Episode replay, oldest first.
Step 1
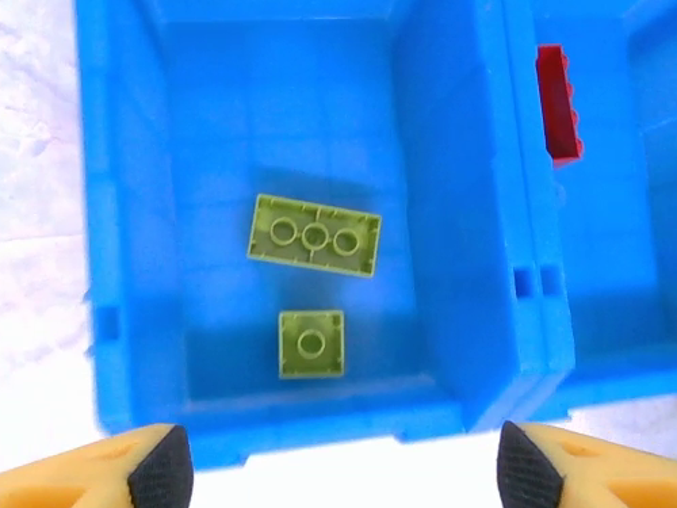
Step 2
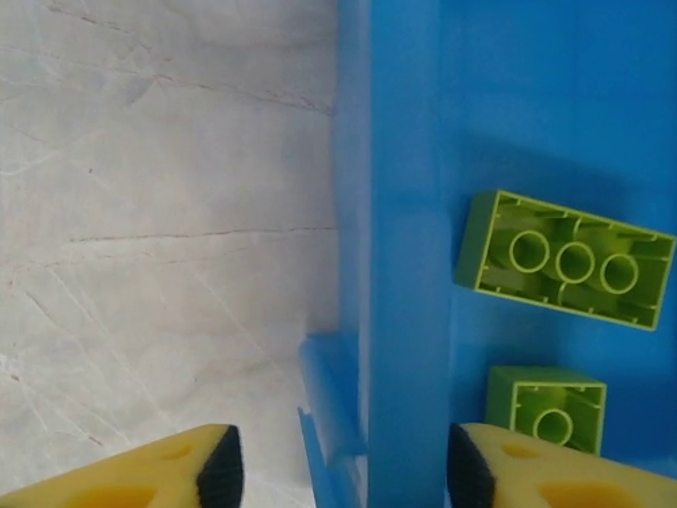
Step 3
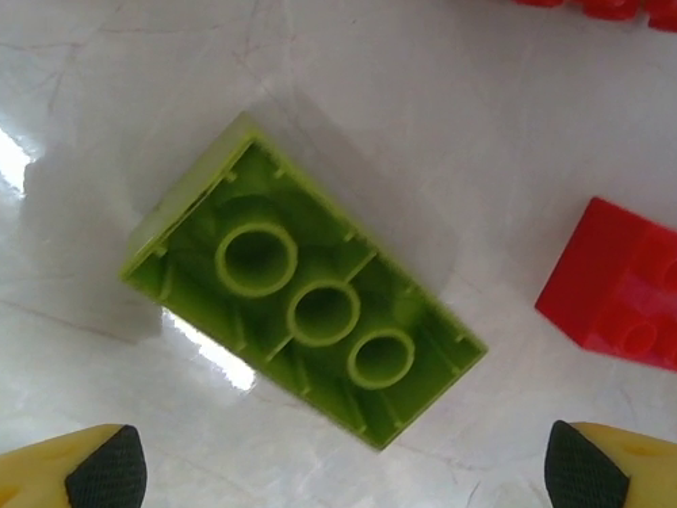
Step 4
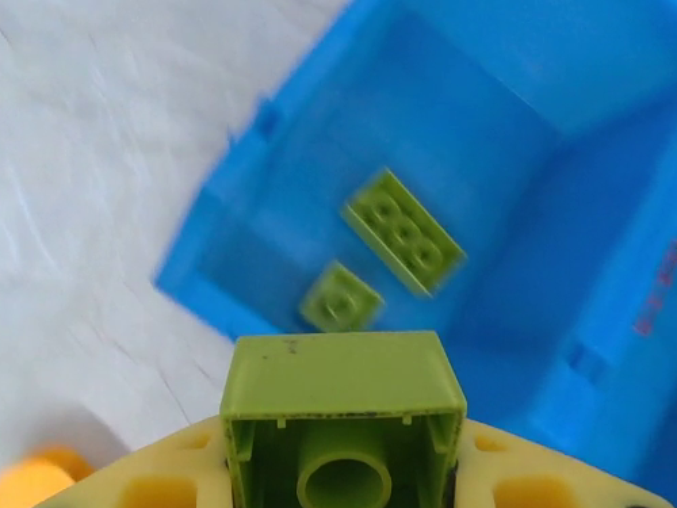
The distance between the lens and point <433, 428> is 6.9 cm.
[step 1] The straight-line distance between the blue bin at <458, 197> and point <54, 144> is 20.8 cm.
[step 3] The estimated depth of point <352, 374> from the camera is 10.2 cm.
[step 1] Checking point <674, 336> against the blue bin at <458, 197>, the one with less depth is the blue bin at <458, 197>.
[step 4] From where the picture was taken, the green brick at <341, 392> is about 6.7 cm away.
